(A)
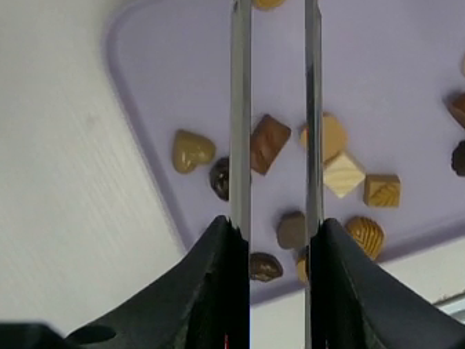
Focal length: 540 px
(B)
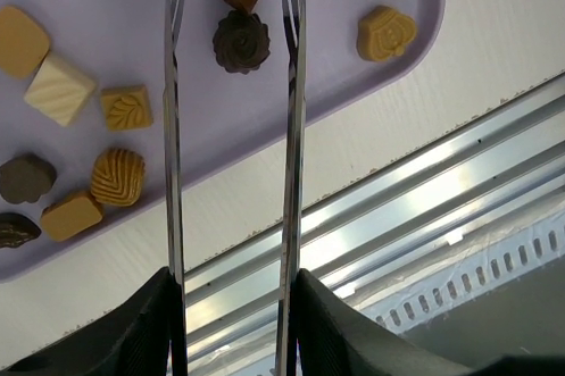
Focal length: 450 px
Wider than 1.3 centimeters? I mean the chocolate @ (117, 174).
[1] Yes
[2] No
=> 1
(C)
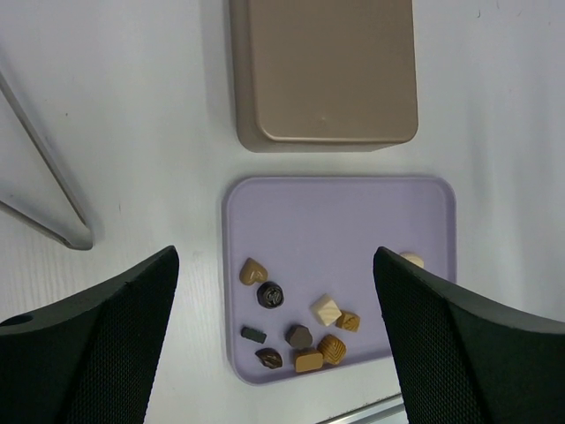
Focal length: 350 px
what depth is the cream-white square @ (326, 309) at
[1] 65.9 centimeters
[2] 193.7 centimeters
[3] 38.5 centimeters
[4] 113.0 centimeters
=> 3
